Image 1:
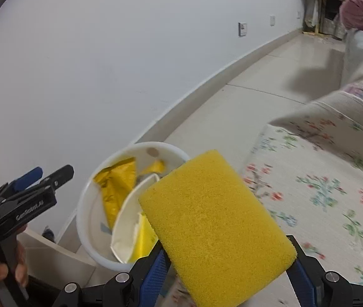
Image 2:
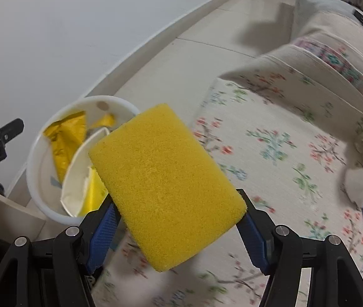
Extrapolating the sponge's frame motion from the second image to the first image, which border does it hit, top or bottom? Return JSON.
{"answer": "bottom"}
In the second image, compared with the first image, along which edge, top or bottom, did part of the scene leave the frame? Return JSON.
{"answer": "top"}
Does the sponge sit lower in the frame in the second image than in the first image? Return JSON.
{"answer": "no"}
